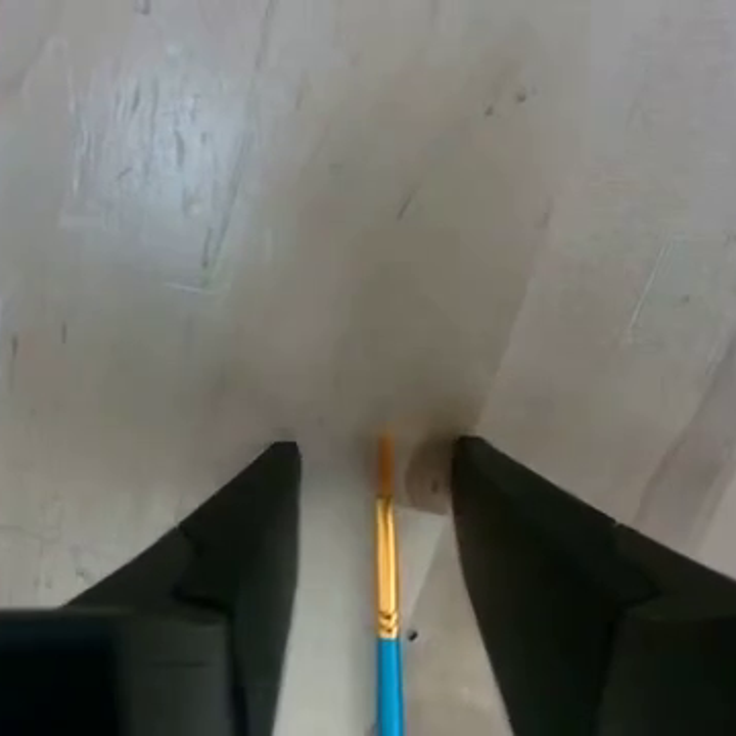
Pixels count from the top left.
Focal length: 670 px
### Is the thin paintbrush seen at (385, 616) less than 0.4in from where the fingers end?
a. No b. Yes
a.

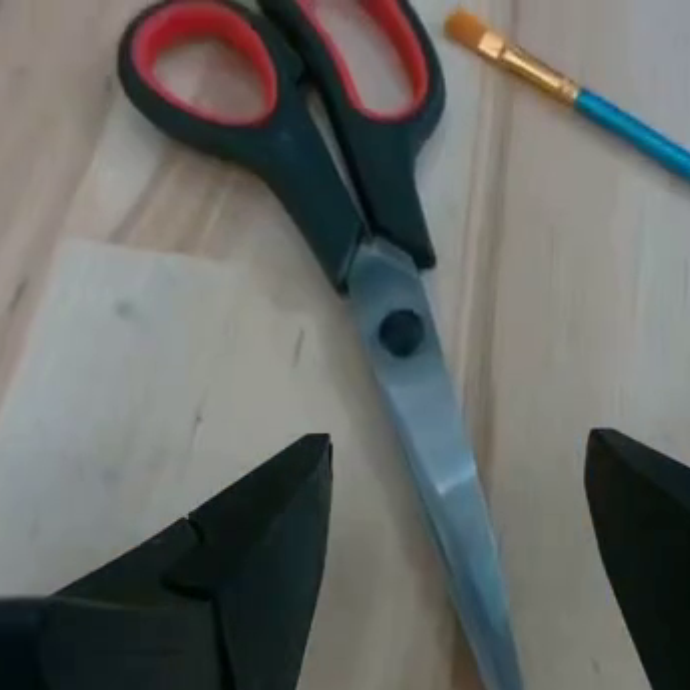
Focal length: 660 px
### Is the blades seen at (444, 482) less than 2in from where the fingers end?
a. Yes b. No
a.

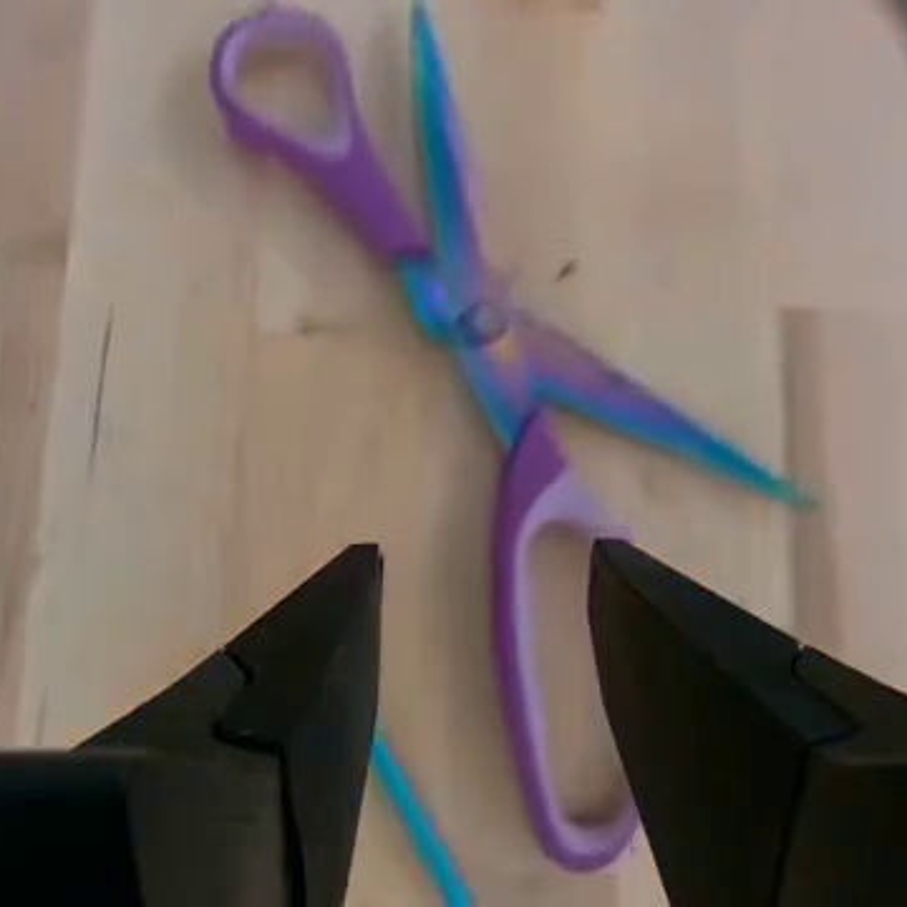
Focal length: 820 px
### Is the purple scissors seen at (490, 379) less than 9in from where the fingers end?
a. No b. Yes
b.

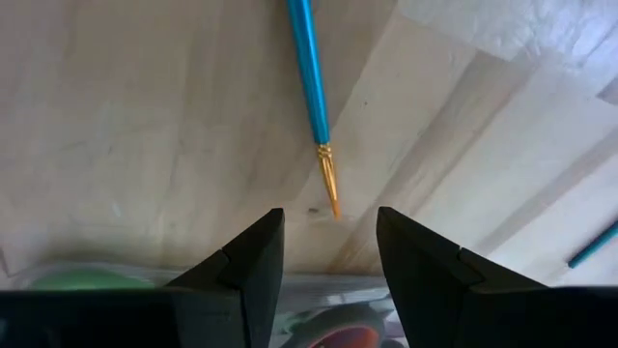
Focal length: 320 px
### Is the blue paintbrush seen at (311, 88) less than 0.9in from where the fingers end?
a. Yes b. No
b.

